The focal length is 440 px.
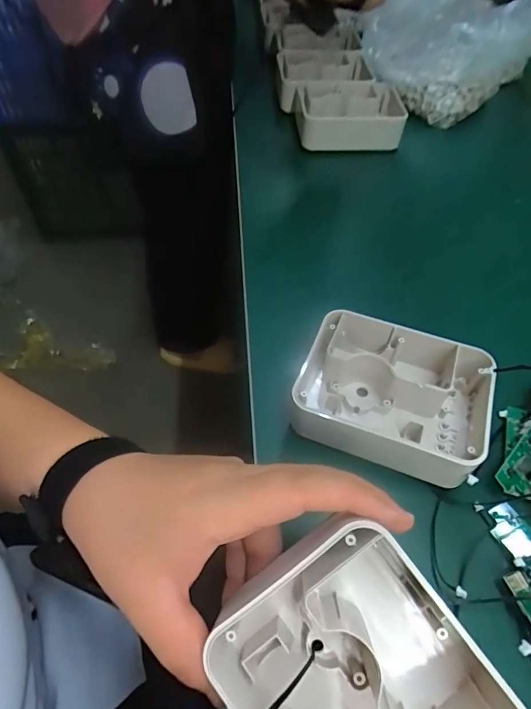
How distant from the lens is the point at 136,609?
0.200 metres

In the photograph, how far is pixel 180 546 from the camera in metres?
0.201

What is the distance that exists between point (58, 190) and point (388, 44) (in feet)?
3.527

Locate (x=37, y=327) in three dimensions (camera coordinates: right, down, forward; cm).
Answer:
(-63.8, -7.6, 122.9)

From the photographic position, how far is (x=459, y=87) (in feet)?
1.826

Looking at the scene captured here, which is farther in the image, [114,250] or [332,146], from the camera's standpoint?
[114,250]

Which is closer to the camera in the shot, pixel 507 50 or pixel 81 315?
pixel 507 50

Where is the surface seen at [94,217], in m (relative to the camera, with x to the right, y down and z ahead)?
(-0.553, -0.440, 1.419)

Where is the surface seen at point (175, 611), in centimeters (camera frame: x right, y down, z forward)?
(-4.1, 11.6, 19.8)

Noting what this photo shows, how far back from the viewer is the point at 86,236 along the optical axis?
1.511 metres

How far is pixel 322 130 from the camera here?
0.511m

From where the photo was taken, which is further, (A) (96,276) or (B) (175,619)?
(A) (96,276)

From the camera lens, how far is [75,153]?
46.54 inches

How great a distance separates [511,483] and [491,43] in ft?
1.764

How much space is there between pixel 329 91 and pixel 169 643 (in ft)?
1.886

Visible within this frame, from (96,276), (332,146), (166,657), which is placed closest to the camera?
(166,657)

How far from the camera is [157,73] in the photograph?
1.838 feet

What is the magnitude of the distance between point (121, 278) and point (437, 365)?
112.5cm

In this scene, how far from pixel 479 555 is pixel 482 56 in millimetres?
576

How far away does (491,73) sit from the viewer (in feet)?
1.857

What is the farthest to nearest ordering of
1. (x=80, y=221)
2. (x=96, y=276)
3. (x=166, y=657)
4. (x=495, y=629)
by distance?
(x=80, y=221), (x=96, y=276), (x=495, y=629), (x=166, y=657)

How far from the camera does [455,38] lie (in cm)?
53.9

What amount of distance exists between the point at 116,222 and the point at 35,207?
10.91 inches
